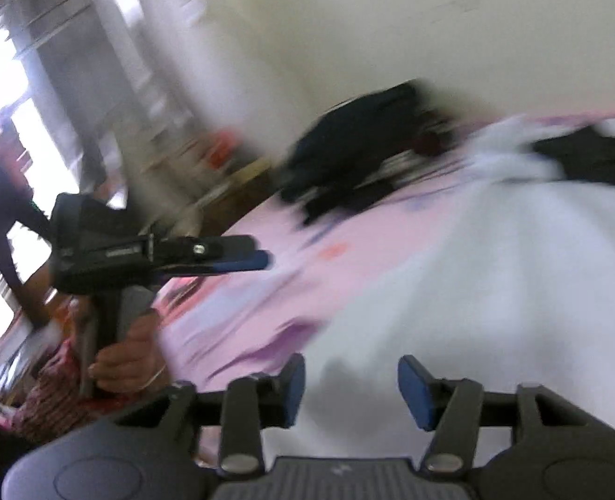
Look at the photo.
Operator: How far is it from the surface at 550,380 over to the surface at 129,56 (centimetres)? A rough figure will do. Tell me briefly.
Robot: Roughly 139 cm.
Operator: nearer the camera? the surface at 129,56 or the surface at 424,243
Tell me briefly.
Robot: I'd say the surface at 424,243.
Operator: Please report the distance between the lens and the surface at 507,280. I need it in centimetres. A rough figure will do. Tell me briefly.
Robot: The surface at 507,280 sits about 21 cm away.
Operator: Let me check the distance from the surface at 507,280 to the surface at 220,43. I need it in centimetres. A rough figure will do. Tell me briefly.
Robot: About 90 cm apart.
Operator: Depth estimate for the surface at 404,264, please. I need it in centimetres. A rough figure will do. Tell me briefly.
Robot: 30 cm from the camera.
